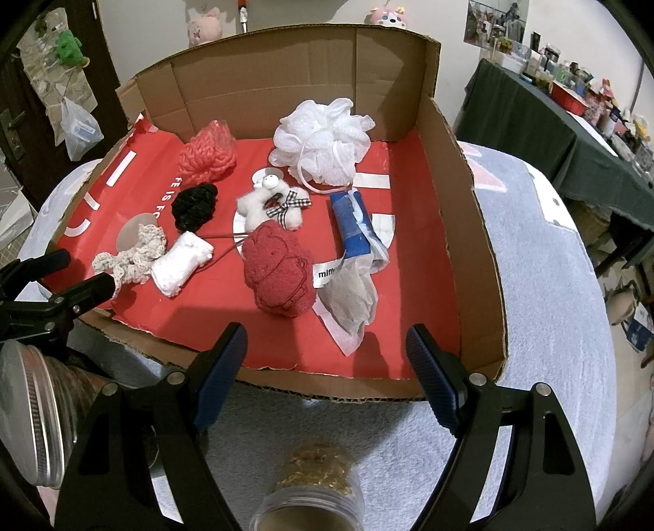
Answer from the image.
### From the camera's point of view, is point (348, 445) more than 6.7 cm away?
(A) No
(B) Yes
B

### Tell me the distance between the camera and point (341, 297).
(A) 21.1 cm
(B) 14.6 cm
B

### Check whether the distance from the camera to point (392, 273) is below 30 cm.
(A) No
(B) Yes
B

